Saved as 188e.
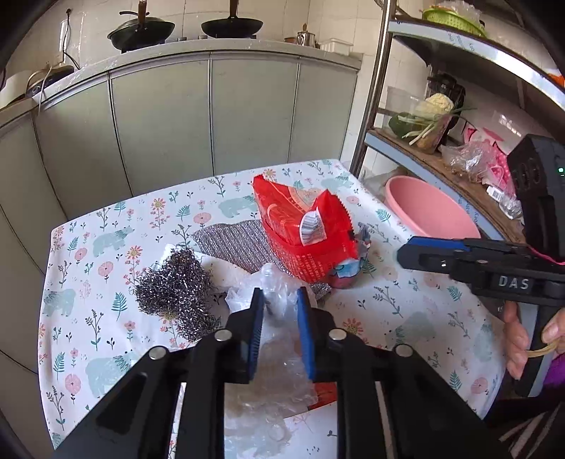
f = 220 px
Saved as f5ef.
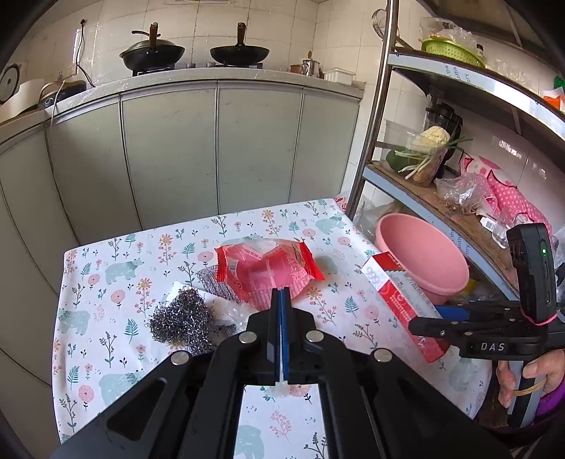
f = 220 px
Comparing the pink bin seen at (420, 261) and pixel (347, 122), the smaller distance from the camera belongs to the pink bin seen at (420, 261).
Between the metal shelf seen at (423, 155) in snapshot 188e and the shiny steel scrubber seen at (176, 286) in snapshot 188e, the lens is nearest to the shiny steel scrubber.
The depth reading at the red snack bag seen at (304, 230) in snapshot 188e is 15.0 centimetres.
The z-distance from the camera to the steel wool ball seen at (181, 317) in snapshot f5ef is 17.3 centimetres.
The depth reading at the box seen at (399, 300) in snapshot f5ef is 19.0 centimetres.
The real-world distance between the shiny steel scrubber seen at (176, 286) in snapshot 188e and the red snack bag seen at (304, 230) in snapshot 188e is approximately 10.2 centimetres.
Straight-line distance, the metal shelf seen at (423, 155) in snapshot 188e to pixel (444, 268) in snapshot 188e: 51.0 centimetres.
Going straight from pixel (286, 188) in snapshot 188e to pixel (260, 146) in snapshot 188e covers 86.2 centimetres.
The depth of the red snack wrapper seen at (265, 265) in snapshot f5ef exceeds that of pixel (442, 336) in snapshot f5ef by 11.3 centimetres.
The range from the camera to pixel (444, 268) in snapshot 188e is 11.7 centimetres.
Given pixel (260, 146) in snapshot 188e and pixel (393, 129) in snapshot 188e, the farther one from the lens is pixel (260, 146) in snapshot 188e.
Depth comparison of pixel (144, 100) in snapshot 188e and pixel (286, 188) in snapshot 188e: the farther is pixel (144, 100) in snapshot 188e.
